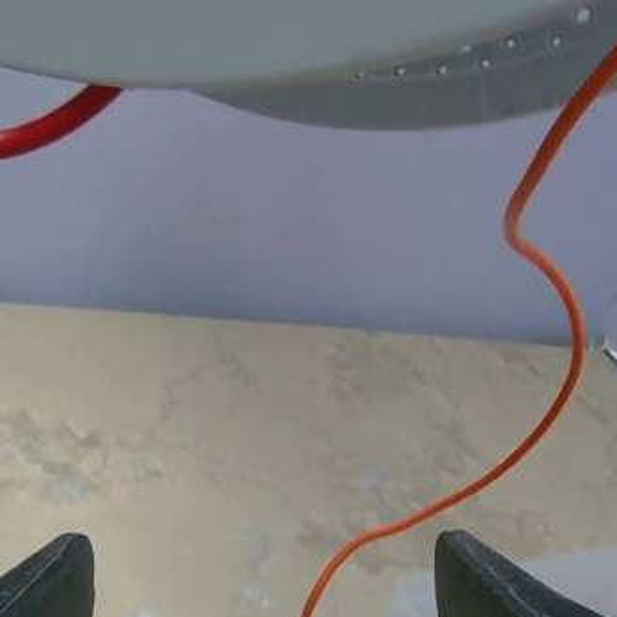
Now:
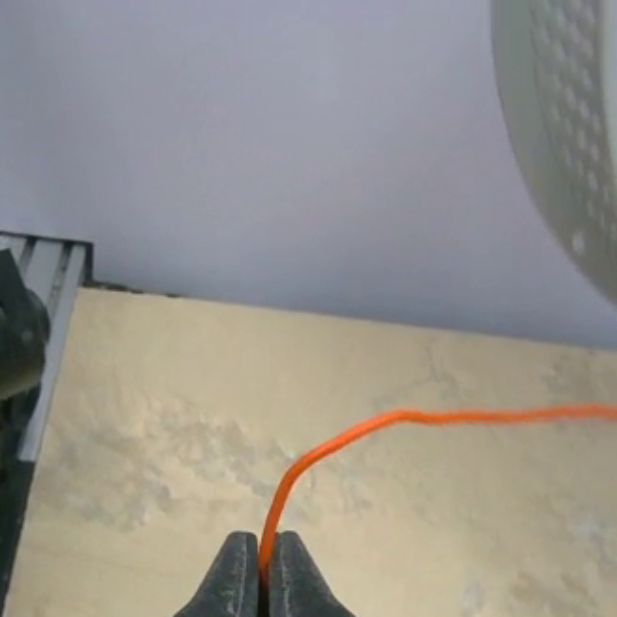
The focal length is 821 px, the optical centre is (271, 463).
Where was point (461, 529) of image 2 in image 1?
[250, 490]
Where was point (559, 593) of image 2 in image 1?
[342, 538]
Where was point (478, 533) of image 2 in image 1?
[266, 492]
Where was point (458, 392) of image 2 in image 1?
[246, 372]
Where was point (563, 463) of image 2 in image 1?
[345, 428]
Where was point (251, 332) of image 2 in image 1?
[41, 327]
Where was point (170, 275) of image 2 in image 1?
out of view
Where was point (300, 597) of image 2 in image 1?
on the gripper
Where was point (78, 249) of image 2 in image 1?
out of view
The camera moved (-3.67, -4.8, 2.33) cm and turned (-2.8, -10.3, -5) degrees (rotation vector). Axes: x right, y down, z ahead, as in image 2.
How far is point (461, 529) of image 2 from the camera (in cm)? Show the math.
Match in image 1: (250, 490)
Lens distortion: small
With the camera's turn undone = (250, 490) rotated by (2.8, 10.3, 5) degrees = (398, 454)
Disparity in y = 454 − 529 = -75 px
Pixels from centre = 454 − 463 = -9 px
Depth = (focal length × move down − pixels from centre × move ahead) / disparity = (821 × (-4.8) − (-9) × 2.33) / (-75) = (-3940.8 − (-20.97)) / (-75) = -3919.83 / (-75) = 52.3 cm
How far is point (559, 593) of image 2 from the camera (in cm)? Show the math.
Match in image 1: (342, 538)
Lens distortion: small
With the camera's turn undone = (342, 538) rotated by (2.8, 10.3, 5) degrees = (489, 512)
Disparity in y = 512 − 593 = -81 px
Pixels from centre = 512 − 463 = 49 px
Depth = (focal length × move down − pixels from centre × move ahead) / disparity = (821 × (-4.8) − 49 × 2.33) / (-81) = (-3940.8 − 114.17) / (-81) = -4054.97 / (-81) = 50.1 cm
